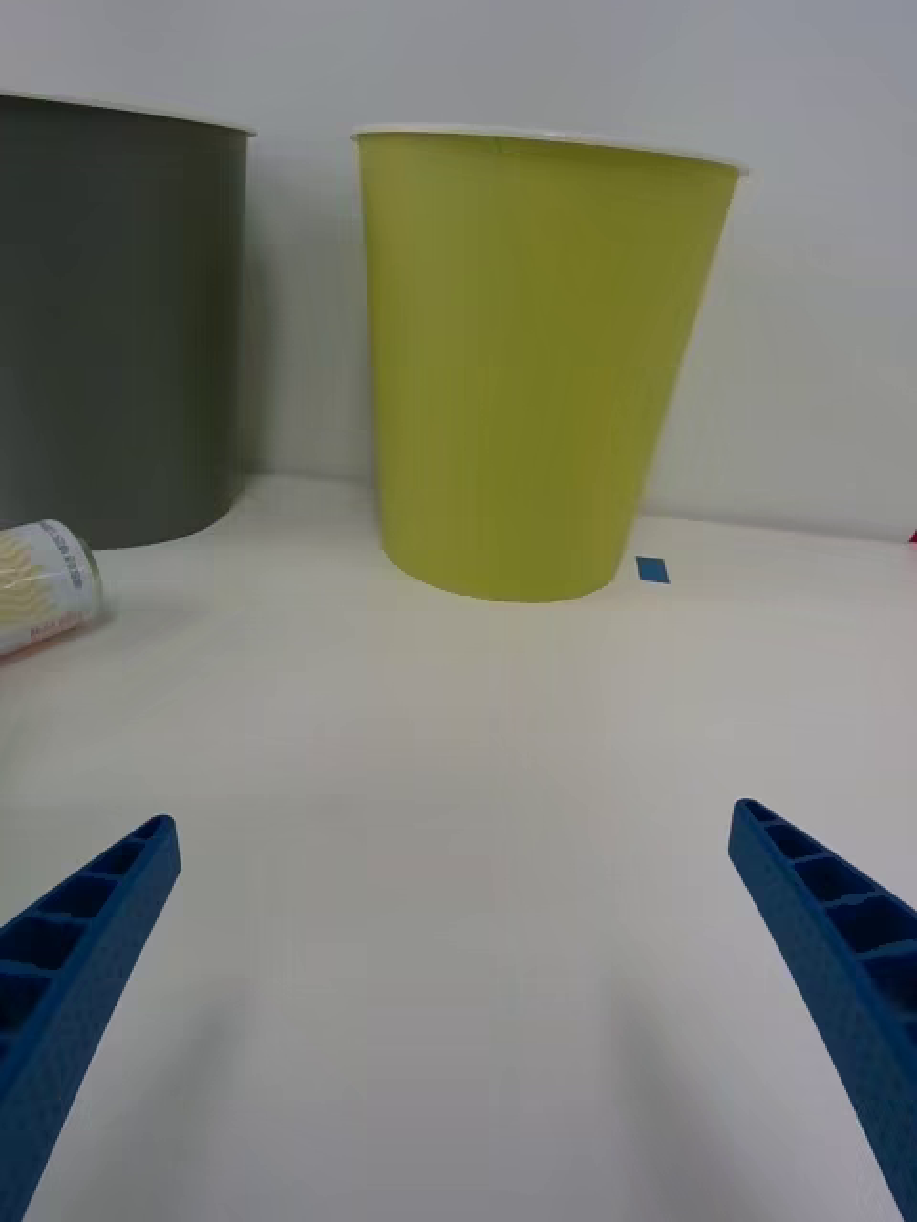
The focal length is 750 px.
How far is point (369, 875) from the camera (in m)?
0.252
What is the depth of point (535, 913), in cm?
24.5
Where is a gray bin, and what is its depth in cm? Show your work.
Position in the image: (123, 270)
Endpoints: (112, 547), (124, 112)
Span in pixels = √((124 − 112)² + (547 − 112)²) = 435 px
Physical span ≈ 22.6 cm
Depth = focal length × physical span ÷ span in pixels = 750 × 22.6 ÷ 435 = 39.0 cm
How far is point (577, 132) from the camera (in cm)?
46.6
